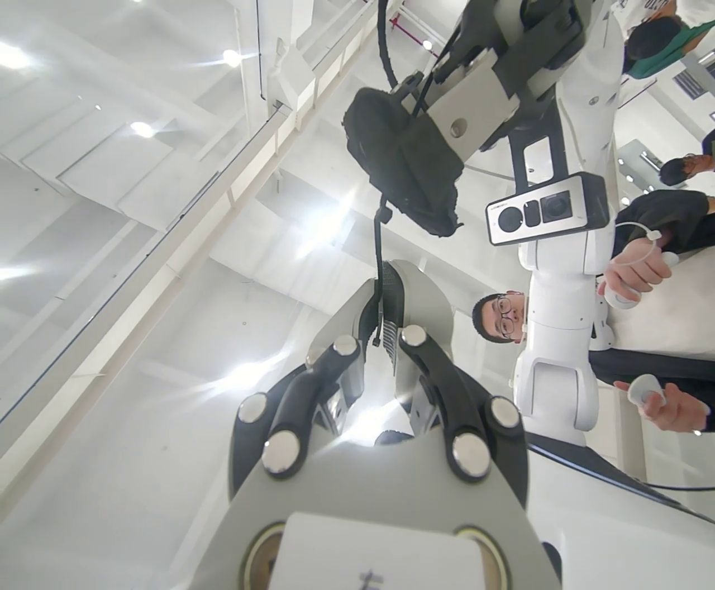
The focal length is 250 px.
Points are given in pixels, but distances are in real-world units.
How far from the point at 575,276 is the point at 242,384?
16.478 feet

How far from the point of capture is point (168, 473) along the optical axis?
11.869ft

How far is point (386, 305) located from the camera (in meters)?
0.11

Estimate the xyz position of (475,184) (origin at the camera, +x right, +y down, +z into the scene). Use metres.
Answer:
(2.363, -2.253, 6.102)

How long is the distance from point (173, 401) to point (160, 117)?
14.180 feet

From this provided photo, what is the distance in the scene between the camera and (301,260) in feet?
16.79

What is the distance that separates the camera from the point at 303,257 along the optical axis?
5145mm

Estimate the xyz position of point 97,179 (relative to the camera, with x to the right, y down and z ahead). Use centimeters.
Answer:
(-378.2, -130.4, 333.4)

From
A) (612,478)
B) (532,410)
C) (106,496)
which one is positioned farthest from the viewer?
(106,496)

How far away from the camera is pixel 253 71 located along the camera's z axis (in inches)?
158.43

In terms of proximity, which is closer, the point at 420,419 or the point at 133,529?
the point at 420,419

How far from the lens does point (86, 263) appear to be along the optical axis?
3357mm

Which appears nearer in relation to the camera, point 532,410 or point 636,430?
point 532,410

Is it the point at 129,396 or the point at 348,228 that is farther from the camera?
the point at 348,228

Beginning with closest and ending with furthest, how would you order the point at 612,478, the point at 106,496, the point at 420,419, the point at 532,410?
the point at 420,419 < the point at 612,478 < the point at 532,410 < the point at 106,496

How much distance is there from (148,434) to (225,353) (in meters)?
1.38

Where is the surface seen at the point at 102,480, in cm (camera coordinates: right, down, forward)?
(-367.9, 271.3, 327.3)

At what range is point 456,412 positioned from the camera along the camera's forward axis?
0.06m

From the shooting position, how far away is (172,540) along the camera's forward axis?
11.391 ft

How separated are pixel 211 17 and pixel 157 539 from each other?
773.2cm

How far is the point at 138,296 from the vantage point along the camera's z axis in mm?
3233

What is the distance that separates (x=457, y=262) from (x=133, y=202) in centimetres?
585.4

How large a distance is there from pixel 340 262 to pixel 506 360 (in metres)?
4.20
